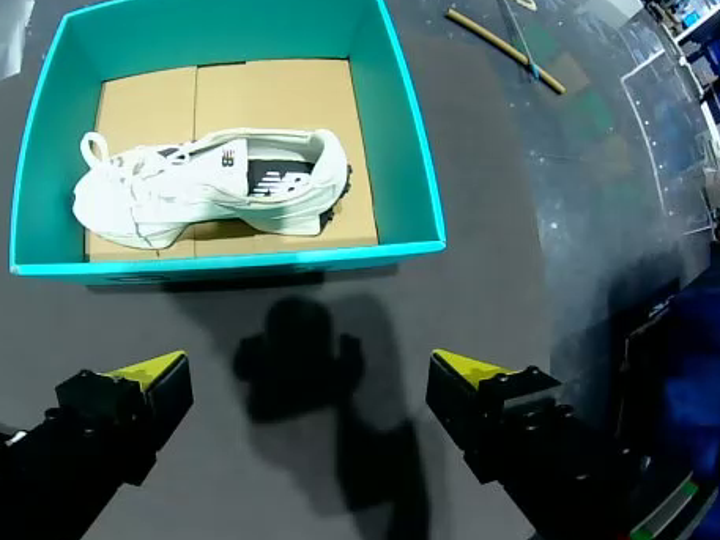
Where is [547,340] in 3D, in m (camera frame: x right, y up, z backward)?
(0.302, -0.116, -0.466)

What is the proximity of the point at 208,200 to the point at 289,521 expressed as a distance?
1.301 feet

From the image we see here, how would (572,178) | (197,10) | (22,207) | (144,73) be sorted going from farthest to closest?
(572,178)
(144,73)
(197,10)
(22,207)

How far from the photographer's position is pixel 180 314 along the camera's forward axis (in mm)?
325

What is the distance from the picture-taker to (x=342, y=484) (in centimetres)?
35.8

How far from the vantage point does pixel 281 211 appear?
28.7cm

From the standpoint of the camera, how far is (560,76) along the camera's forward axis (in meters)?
1.750

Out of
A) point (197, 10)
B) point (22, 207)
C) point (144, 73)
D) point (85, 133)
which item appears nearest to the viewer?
point (22, 207)

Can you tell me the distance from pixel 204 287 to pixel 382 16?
1.156 ft

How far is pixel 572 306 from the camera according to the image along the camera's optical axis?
1518 mm

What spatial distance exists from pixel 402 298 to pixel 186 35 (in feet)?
1.354

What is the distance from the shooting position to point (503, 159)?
18.49 inches

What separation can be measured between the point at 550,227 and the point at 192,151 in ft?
5.576

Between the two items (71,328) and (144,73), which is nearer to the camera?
(71,328)

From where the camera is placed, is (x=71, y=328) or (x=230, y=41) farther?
(x=230, y=41)

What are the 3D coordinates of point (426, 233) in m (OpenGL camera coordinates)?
(0.056, 0.030, -0.278)

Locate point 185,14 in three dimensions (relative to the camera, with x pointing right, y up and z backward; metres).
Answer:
(-0.182, 0.280, -0.249)

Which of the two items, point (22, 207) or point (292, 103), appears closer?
point (22, 207)

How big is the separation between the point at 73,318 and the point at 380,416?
389mm

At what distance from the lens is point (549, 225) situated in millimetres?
1513

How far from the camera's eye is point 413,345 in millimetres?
398

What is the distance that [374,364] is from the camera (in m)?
0.382

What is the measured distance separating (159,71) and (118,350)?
363 mm
